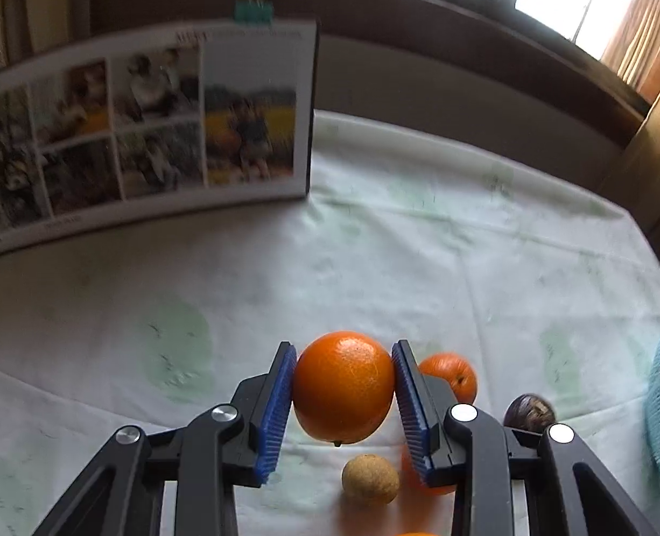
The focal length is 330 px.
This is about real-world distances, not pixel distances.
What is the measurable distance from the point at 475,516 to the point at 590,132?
0.904 m

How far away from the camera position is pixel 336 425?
0.343 ft

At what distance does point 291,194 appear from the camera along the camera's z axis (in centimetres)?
26.1

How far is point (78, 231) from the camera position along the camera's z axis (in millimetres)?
202

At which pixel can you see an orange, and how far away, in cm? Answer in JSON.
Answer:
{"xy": [341, 387], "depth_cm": 10.4}

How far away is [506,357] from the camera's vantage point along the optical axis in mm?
207

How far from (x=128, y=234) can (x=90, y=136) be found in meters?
0.079

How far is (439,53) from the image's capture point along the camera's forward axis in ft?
1.628

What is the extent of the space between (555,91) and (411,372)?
29.74 inches

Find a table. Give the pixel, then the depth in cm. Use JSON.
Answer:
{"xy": [400, 255], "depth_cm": 24.7}

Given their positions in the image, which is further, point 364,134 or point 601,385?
point 364,134

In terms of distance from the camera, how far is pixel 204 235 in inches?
8.89

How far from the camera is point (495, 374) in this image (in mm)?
197

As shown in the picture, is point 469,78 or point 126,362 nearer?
point 126,362

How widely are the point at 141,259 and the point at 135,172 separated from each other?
63 millimetres

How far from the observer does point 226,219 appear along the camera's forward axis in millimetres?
239

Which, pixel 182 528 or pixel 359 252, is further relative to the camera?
pixel 359 252

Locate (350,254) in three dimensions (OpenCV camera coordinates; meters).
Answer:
(0.015, -0.010, 0.240)

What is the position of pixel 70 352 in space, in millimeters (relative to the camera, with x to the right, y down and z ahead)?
(-160, 52, 152)
